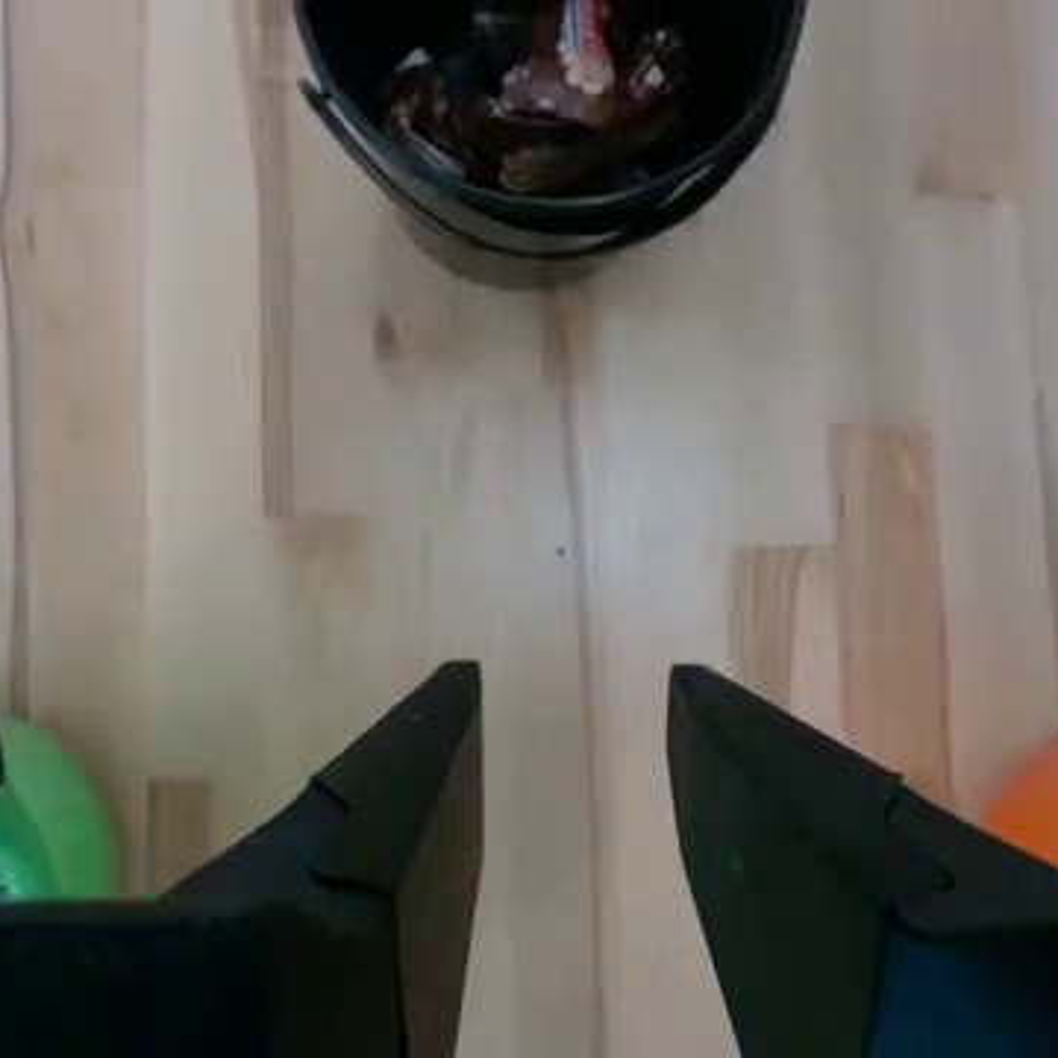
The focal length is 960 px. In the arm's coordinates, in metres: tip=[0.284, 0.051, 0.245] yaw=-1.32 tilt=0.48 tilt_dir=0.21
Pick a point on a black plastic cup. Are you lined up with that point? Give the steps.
Black plastic cup: pixel (633, 221)
Going straight down, the gripper lands at: (509, 675)
Error right in the picture: about 0.033 m
Error up in the picture: about 0.131 m
Picture right, in the arm's axes = (cos(yaw), sin(yaw)) = (cos(-1.32), sin(-1.32)) = (0.248, -0.969)
Picture up, in the arm's axes = (-sin(yaw), cos(yaw)) = (0.969, 0.248)
Move = error right * picture right + error up * picture up = 0.033 * (0.248, -0.969) + 0.131 * (0.969, 0.248) = (0.135, 0.001) m
Target = tip + move = (0.284, 0.051) + (0.135, 0.001) = (0.419, 0.052) m
Distance to move = sqrt(0.135^2 + 0.001^2) = 0.135 m
Lined up (within 0.02 m)? 0.135 >= 0.02, so no
